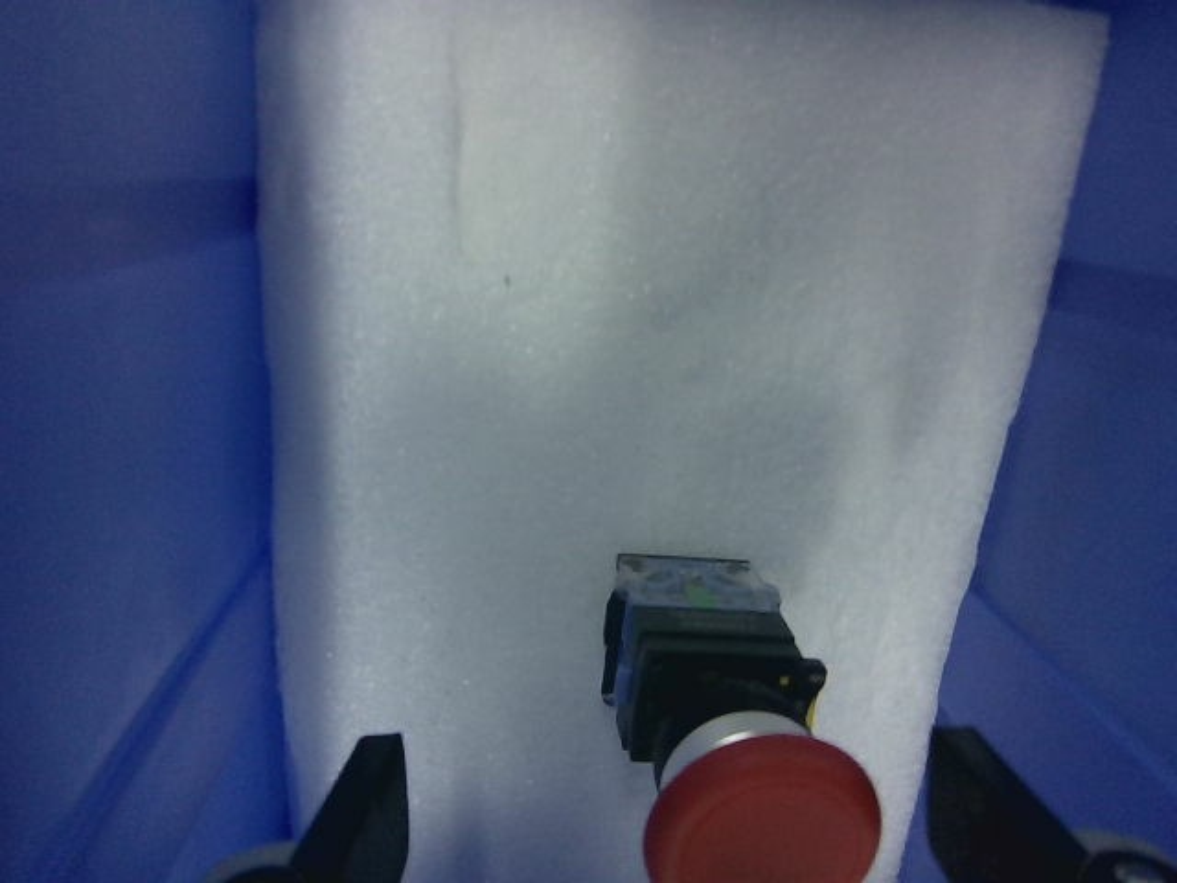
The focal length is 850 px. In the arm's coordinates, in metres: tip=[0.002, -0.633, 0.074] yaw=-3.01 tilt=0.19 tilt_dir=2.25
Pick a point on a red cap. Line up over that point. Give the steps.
Red cap: at (758, 817)
Where the gripper would land: (659, 750)
Offset right in the image ≈ 0.010 m
Offset up in the image ≈ 0.009 m (measured parallel to the ground, though from here the point appears below the landing spot)
Image right, in the arm's axes = (cos(yaw), sin(yaw)) = (cos(-3.01), sin(-3.01)) = (-0.991, -0.131)
Image up, in the arm's axes = (-sin(yaw), cos(yaw)) = (0.131, -0.991)
Move = offset right × image right + offset up × image up = 0.010 × (-0.991, -0.131) + 0.009 × (0.131, -0.991) = (-0.009, -0.010) m
Target = tip + move = (0.002, -0.633) + (-0.009, -0.010) = (-0.007, -0.643) m
Length of the move = √((-0.009)² + (-0.010)²) = 0.013 m
Lined up to begin with (within 0.02 m)? 0.013 < 0.02, so yes
